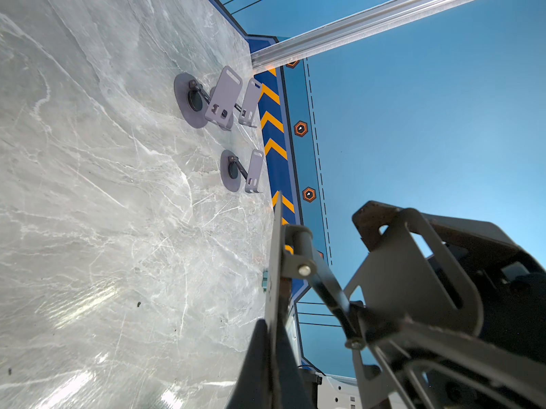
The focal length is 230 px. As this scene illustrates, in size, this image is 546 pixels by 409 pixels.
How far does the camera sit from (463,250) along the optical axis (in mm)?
116

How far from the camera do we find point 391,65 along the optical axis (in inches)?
23.62

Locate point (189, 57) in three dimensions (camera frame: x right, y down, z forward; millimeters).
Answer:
(-136, -224, 367)

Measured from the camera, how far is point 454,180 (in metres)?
0.593

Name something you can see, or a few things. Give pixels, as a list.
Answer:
- cradle plate (405,279)

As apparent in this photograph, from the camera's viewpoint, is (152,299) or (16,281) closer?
(16,281)

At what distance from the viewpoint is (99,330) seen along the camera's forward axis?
0.211m

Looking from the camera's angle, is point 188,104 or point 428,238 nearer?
point 428,238

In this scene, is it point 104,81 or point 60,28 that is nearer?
point 60,28

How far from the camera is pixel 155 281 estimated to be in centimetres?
27.2

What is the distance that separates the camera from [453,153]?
0.586 m

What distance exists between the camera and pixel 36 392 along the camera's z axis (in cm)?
16.8

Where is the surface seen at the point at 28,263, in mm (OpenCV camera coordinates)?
(-183, 42, 169)

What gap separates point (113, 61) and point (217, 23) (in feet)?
0.967

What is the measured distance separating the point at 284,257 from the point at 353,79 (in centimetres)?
68.0

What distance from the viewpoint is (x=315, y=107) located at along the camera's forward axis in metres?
0.677

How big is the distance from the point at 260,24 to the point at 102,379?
2.495 ft

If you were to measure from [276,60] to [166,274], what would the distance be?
607 millimetres
